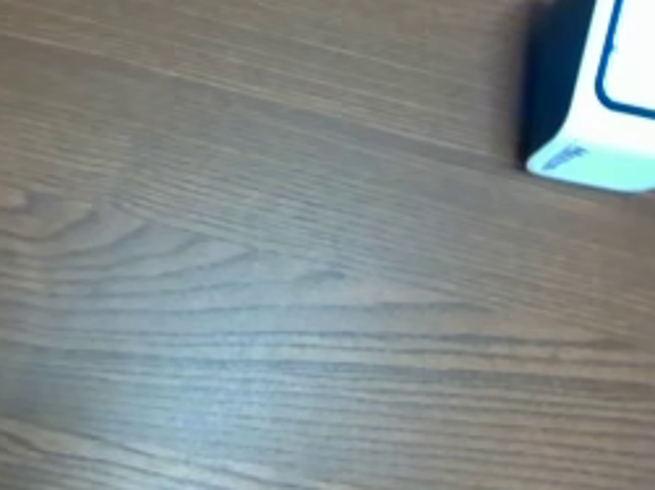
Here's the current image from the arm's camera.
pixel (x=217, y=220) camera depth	48.2 centimeters.
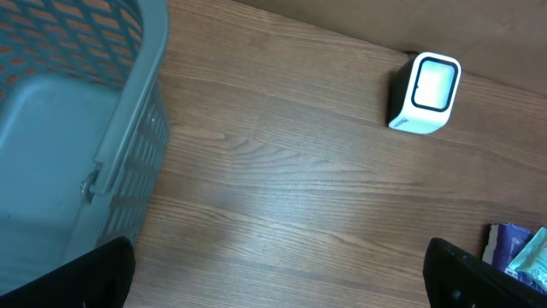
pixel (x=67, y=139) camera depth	42.1 centimeters.
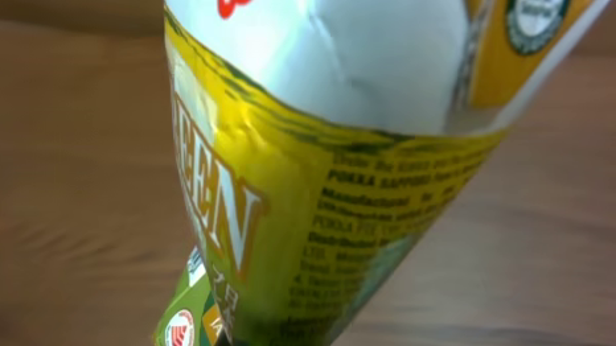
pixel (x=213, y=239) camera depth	7.3 centimeters.
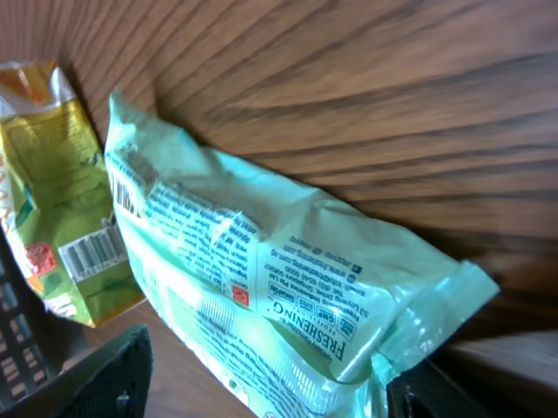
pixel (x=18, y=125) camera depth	17.3 centimeters.
